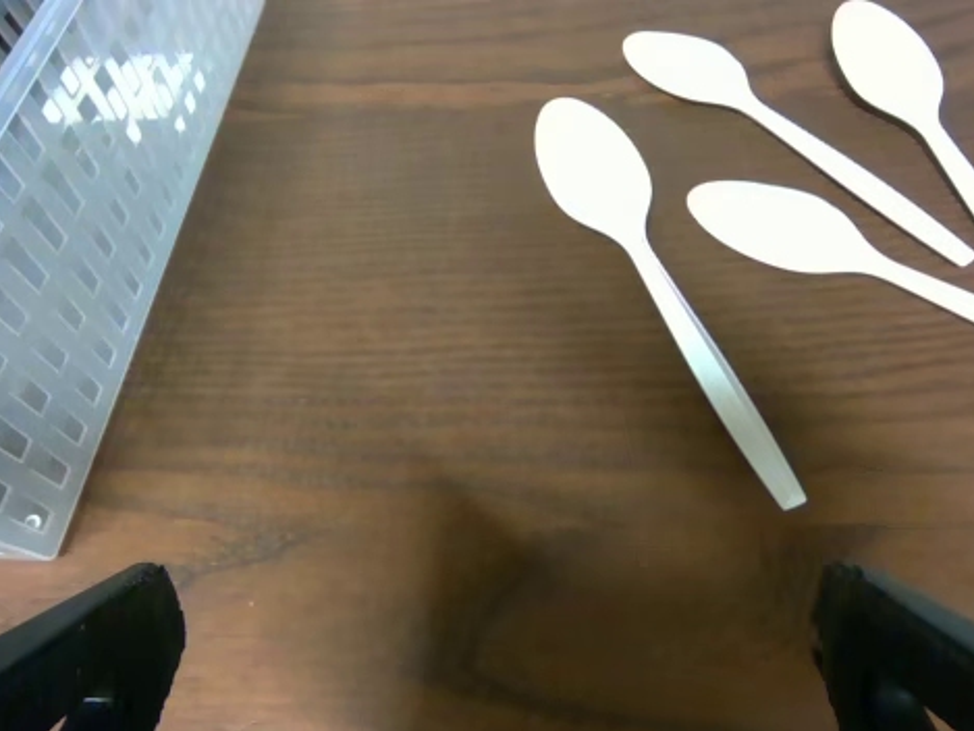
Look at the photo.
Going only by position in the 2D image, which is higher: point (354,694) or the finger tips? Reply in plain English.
The finger tips are higher in the 2D image.
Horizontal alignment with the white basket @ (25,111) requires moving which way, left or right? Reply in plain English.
Compared with the jaws, the white basket is off to the left.
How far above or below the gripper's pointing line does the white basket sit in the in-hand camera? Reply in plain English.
In the eye-in-hand camera, the up/down gap between the gripper's aim and the white basket is 6.0 cm up.
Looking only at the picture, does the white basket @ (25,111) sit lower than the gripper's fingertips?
No.
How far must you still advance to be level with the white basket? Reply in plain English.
The approach depth from the fingertips to the white basket is about 11.7 cm.
